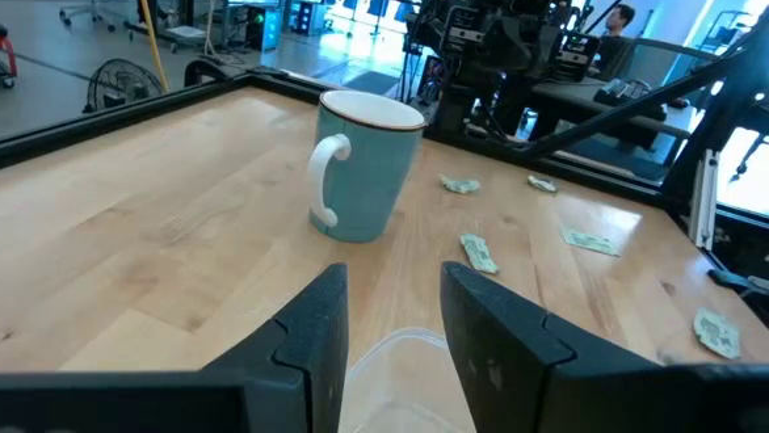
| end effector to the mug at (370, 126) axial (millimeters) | 237 |
